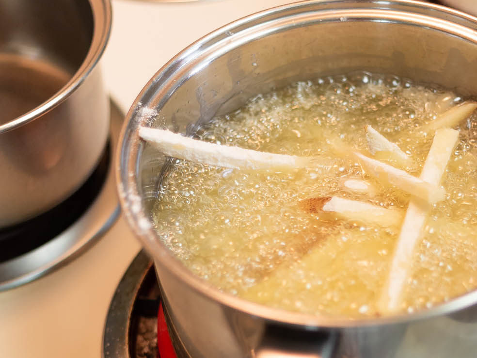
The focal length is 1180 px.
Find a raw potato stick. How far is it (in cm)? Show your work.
Position in the image: (416, 220)
Opposite edges: (383, 313), (449, 127)
Apparent size = √((449 − 383)² + (313 − 127)²) = 197 px
Physical size ≈ 9.0 cm
Depth = focal length × physical size / apparent size = 1180 × 9.0 / 197 = 53.9 cm
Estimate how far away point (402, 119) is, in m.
0.620
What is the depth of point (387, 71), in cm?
62.8
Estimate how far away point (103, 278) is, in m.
0.638
